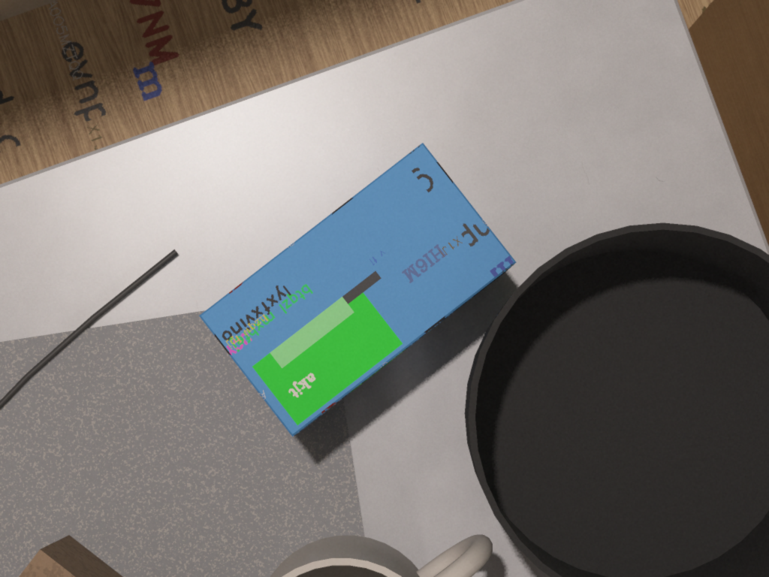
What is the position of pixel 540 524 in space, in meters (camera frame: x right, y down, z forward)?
(0.075, 0.114, 0.880)

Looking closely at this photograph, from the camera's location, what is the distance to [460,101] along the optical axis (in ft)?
2.936

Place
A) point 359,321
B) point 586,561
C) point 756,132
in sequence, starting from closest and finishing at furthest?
point 359,321, point 586,561, point 756,132

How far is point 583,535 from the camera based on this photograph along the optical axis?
34.65 inches

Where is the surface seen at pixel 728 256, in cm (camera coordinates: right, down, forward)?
(15.7, -1.5, 83.1)

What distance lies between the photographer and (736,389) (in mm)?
884

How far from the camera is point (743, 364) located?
884 millimetres

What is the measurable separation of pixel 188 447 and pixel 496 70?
23.7cm

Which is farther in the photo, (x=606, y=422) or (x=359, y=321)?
(x=606, y=422)

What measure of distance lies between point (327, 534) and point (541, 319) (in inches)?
5.78

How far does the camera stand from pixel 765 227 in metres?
1.304

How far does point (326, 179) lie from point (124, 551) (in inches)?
8.09

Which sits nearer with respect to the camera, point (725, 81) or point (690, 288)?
point (690, 288)

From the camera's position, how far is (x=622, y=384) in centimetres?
88.4

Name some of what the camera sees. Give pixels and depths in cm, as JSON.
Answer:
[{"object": "box", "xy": [357, 289], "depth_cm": 81.5}]

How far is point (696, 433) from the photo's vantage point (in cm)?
88.3

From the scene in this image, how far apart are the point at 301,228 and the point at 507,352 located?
0.384ft

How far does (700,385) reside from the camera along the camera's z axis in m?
0.884
